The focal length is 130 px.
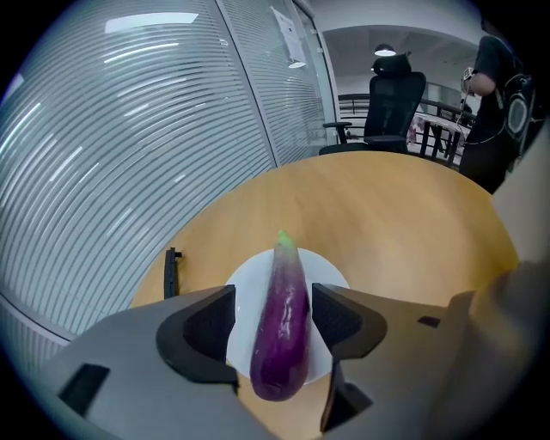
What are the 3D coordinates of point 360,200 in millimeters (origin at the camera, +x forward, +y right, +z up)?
(203, 151, 36)

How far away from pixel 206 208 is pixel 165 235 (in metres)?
0.145

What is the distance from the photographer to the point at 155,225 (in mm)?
279

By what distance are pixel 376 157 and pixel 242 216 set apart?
389mm

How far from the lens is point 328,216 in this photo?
7.90 inches

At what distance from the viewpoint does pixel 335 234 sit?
6.90 inches

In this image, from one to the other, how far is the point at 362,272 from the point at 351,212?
0.328ft

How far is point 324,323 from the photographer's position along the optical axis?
0.228ft

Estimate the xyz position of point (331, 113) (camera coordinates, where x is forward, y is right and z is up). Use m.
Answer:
(1.428, 0.794, 1.508)

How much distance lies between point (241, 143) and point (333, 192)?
0.419 metres

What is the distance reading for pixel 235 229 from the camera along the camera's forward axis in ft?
0.809

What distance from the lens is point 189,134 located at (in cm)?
30.3

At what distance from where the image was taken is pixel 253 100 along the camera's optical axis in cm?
43.1

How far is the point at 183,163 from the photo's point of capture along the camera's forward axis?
1.031 ft

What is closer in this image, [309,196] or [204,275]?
[204,275]

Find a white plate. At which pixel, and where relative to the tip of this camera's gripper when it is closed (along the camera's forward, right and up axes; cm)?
(324, 274), offset (2.0, 4.6, -0.5)

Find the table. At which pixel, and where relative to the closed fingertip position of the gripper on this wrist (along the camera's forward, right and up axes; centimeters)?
(386,214), offset (5.7, 16.7, 6.4)

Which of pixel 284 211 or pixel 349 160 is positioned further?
pixel 349 160

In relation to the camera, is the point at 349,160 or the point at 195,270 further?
the point at 349,160

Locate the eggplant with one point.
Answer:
(283, 283)
